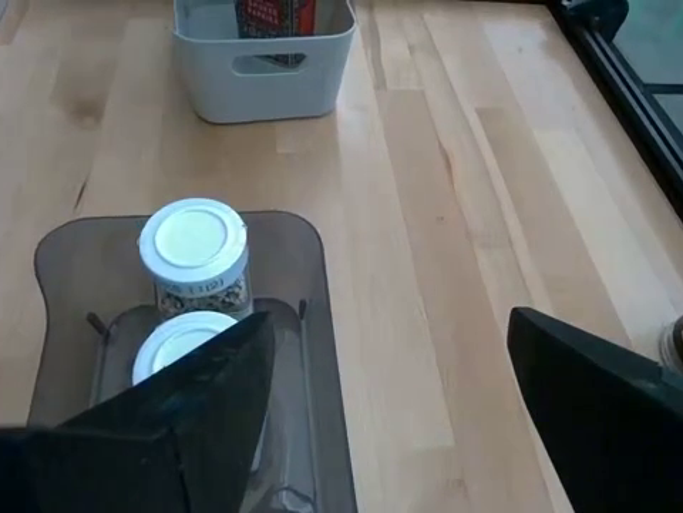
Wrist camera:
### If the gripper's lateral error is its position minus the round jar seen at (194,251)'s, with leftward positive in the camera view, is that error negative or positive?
negative

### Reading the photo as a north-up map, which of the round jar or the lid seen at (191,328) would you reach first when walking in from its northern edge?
the round jar

